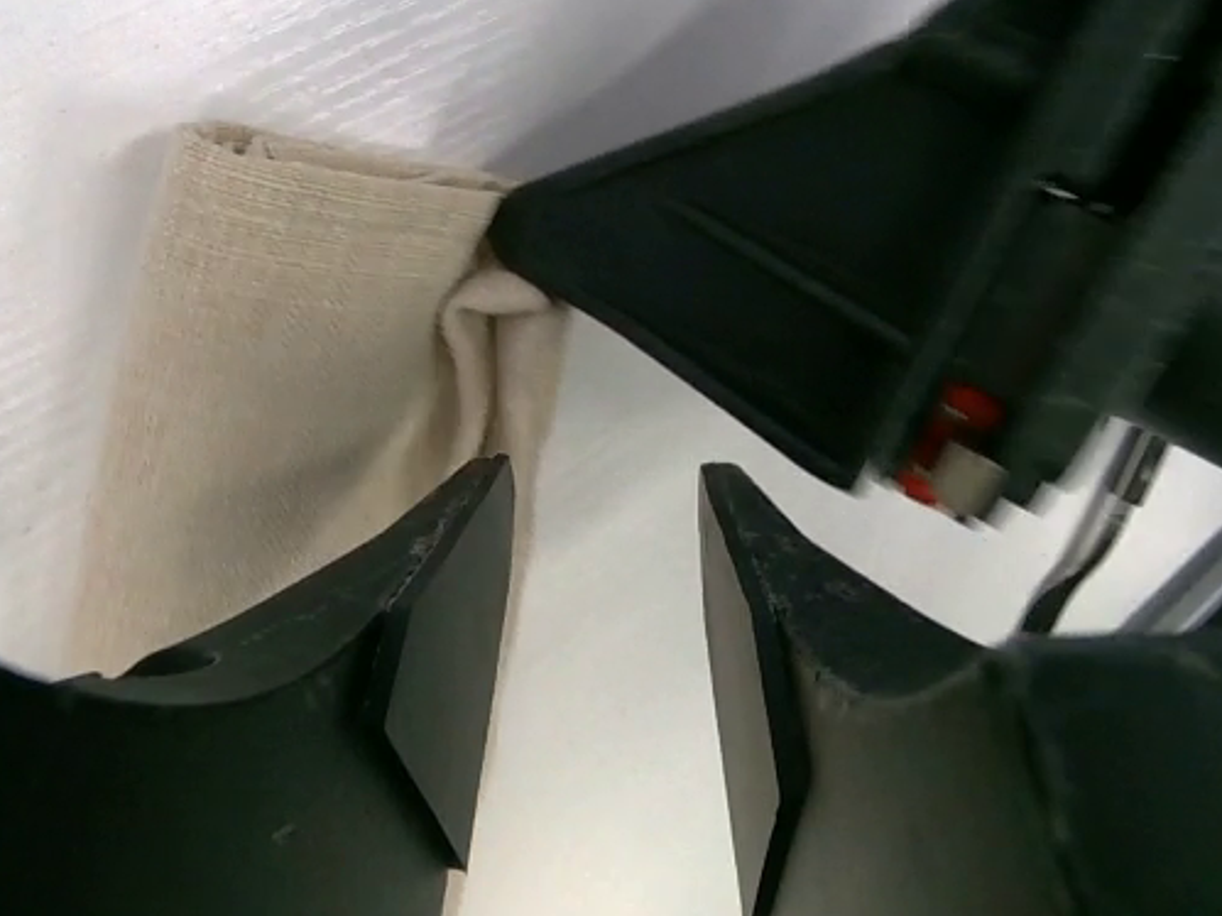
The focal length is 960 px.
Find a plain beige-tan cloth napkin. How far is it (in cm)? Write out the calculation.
Pixel: (331, 346)
Opposite edges: (116, 391), (532, 470)
Size in pixels = √((532 - 116)² + (470 - 391)²) = 423 px
Real size ≈ 7.9 cm
Distance from the camera = focal length × real size / size in pixels = 960 × 7.9 / 423 = 17.9 cm
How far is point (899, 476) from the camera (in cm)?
14.5
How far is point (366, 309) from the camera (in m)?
0.173
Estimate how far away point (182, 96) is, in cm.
15.5
